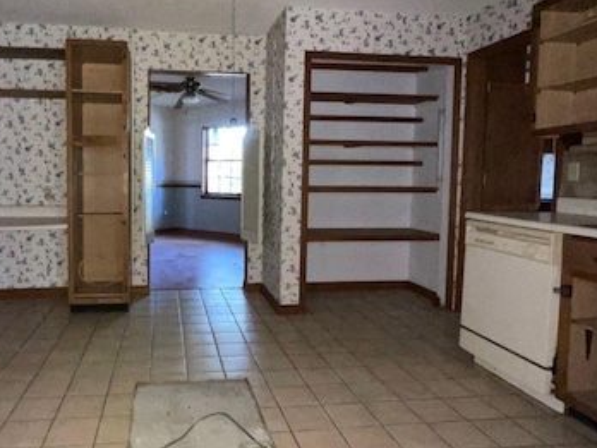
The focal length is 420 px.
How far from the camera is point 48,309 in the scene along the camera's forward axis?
330 centimetres

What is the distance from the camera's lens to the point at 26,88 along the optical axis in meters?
3.32

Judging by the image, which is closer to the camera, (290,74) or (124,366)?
(124,366)

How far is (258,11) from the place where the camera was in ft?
11.2

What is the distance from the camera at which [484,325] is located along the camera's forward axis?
8.97 feet

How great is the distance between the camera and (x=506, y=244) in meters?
2.57

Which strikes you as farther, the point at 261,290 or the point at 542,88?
the point at 261,290

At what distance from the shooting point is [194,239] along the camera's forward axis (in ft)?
23.4

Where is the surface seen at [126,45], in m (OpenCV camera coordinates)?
(-1.43, -1.47, 3.18)

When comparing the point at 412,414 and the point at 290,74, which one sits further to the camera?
the point at 290,74

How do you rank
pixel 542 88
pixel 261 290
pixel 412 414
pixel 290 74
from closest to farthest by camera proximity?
pixel 412 414, pixel 542 88, pixel 290 74, pixel 261 290

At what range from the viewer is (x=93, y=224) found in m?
3.43

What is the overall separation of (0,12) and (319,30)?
2.69 meters

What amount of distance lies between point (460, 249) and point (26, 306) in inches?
148

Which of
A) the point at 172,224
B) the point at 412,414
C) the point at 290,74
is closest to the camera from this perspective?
the point at 412,414

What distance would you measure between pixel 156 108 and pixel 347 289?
4801 millimetres

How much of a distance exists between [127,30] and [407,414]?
12.2 ft

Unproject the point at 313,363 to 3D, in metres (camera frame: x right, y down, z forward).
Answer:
(0.05, 0.85, 2.72)

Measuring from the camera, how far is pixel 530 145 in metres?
3.84

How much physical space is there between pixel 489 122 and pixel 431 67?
33.4 inches

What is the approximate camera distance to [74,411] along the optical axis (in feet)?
6.32

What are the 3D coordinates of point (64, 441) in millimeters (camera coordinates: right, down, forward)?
(-1019, 936, 1699)

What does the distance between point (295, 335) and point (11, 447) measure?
6.35ft
